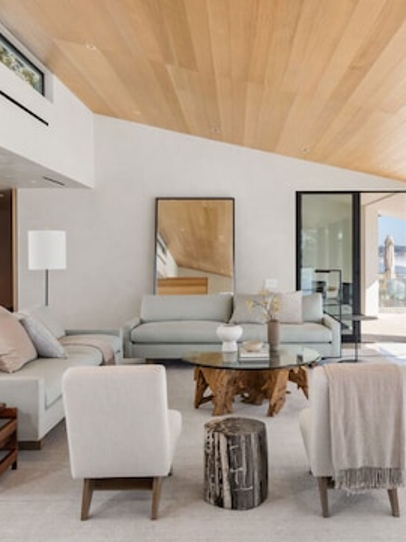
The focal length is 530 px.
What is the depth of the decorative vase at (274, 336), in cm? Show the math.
Endpoints: (273, 319), (273, 354)
True size ≈ 32.7 cm
Size in the image = 354 - 319 = 35 px
Distance from the camera = focal length * true size / size in the image = 530 * 32.7 / 35 = 495.2 cm
